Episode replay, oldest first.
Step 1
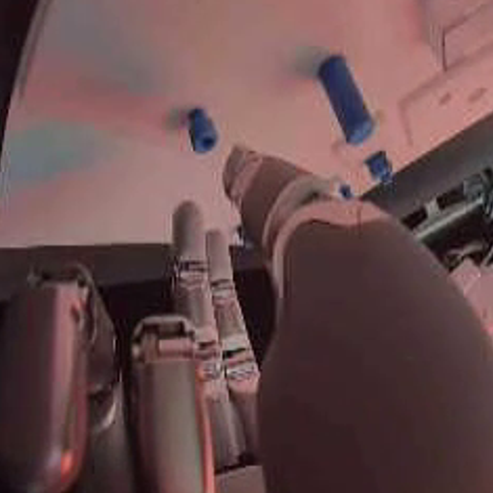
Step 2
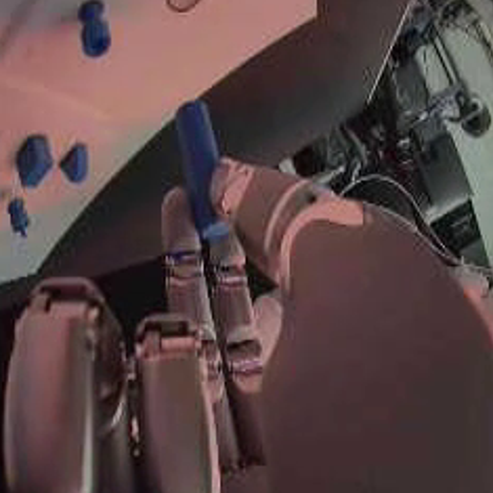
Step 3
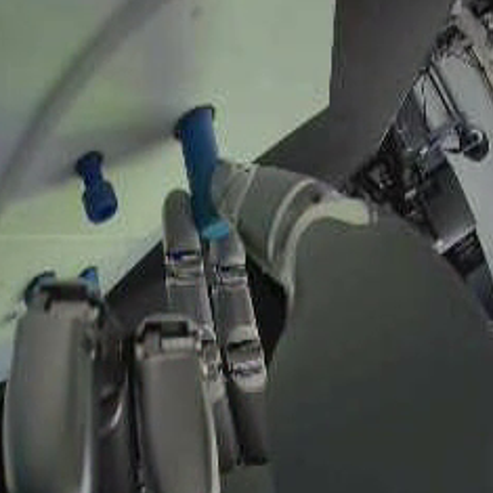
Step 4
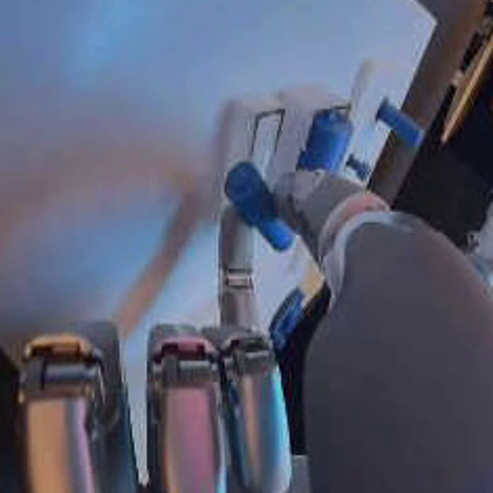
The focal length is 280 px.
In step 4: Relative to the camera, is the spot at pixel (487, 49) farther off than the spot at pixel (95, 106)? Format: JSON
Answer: {"estimate": true}
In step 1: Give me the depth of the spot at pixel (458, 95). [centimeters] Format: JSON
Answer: {"estimate_cm": 20.3}
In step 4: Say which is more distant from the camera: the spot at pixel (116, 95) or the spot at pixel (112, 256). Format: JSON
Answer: {"estimate": "spot at pixel (112, 256)"}
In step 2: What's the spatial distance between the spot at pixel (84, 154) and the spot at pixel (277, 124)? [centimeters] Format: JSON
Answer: {"estimate_cm": 29.3}
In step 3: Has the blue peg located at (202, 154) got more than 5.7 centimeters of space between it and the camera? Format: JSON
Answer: {"estimate": true}
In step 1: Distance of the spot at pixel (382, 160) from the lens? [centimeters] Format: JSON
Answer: {"estimate_cm": 25.3}
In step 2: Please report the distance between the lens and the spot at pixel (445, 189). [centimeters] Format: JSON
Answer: {"estimate_cm": 119.3}
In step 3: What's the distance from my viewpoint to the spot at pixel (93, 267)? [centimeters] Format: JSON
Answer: {"estimate_cm": 18.5}
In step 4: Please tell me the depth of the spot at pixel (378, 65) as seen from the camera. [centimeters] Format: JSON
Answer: {"estimate_cm": 19.2}
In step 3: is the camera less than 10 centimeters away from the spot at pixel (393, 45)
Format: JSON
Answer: {"estimate": false}
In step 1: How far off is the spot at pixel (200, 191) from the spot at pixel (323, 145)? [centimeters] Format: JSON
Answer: {"estimate_cm": 10.5}
